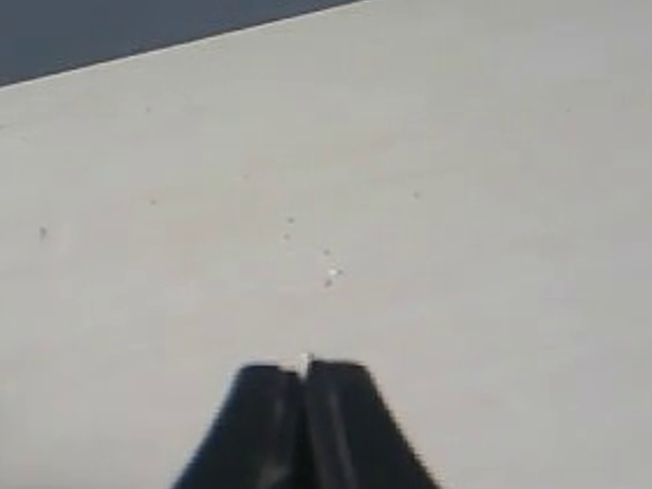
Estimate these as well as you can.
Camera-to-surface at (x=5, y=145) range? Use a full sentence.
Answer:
The z-distance from the camera to the surface at (x=5, y=145) is 62.6 cm.
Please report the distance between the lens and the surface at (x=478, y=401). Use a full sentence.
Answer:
The distance from the camera to the surface at (x=478, y=401) comes out to 40.3 cm.
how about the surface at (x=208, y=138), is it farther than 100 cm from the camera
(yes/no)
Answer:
No.
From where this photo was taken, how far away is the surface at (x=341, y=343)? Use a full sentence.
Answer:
The range from the camera to the surface at (x=341, y=343) is 44.1 cm.
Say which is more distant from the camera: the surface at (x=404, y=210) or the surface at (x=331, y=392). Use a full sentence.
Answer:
For the surface at (x=404, y=210) versus the surface at (x=331, y=392), the deeper object is the surface at (x=404, y=210).
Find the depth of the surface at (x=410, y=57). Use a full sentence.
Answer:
Relative to the camera, the surface at (x=410, y=57) sits at a depth of 63.2 cm.
